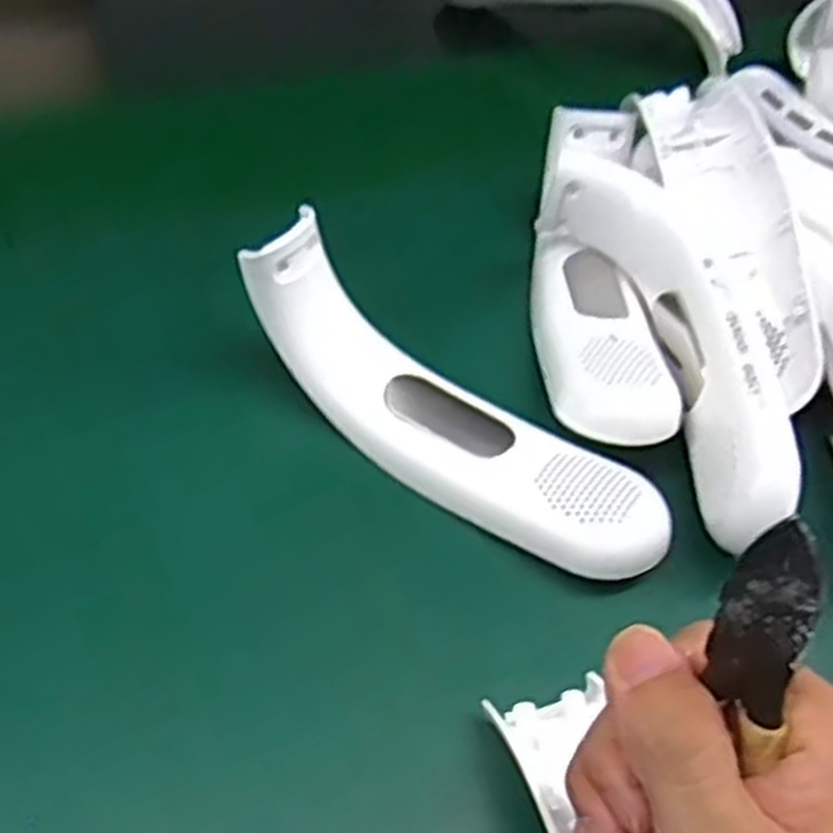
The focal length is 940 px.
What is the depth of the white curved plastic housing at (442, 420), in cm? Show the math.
Opposite edges: (240, 251), (639, 577)
True span ~ 20.5 cm
Span in pixels = sqrt((639 - 240)**2 + (577 - 251)**2) = 515 px
Depth = focal length * true span / span in pixels = 940 * 20.5 / 515 = 37.4 cm
